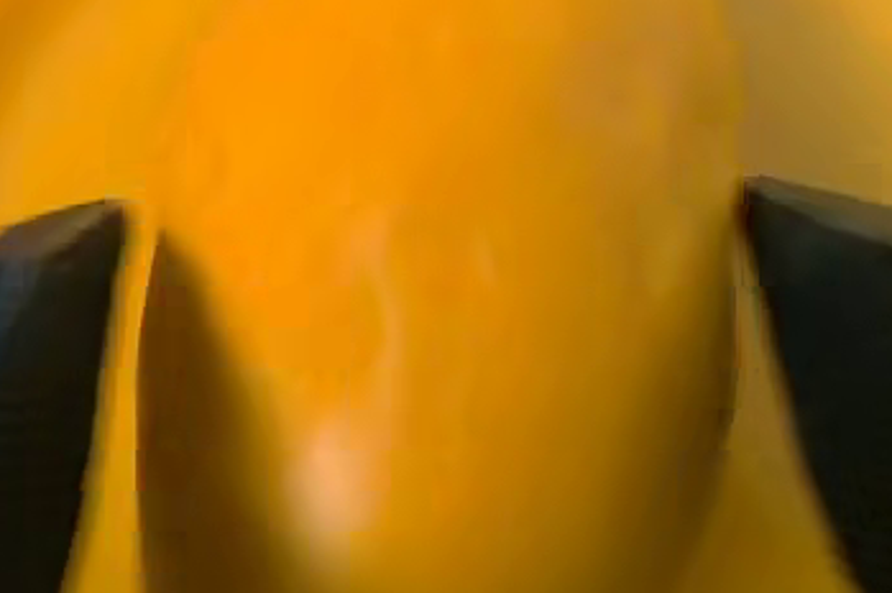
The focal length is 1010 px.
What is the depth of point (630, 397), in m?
0.080
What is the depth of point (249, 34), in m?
0.096
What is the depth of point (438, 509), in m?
0.073
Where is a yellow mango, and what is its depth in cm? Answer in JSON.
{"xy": [438, 328], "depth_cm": 7.8}
